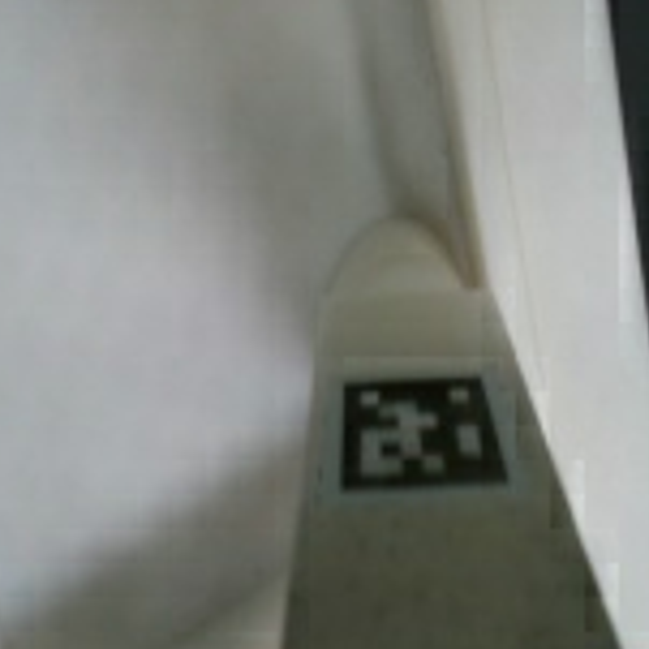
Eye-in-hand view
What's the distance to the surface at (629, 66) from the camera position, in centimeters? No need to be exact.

~15 cm

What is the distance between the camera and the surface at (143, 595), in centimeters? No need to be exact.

~16 cm

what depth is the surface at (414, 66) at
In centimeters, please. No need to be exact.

~15 cm

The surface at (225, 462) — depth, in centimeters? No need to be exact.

~16 cm

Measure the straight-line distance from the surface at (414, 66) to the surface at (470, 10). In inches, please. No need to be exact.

~1 in

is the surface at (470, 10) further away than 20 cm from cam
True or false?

false

